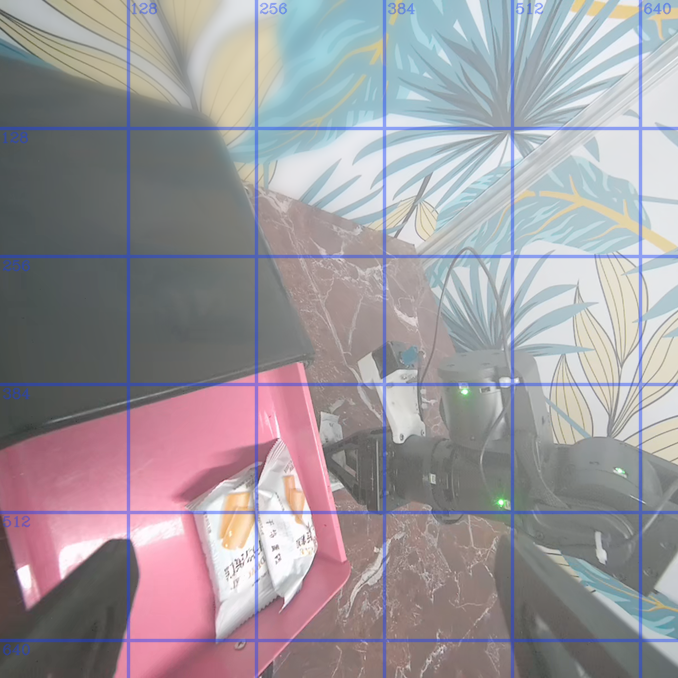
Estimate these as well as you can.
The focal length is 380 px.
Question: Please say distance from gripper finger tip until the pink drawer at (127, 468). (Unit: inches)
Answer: 6.1

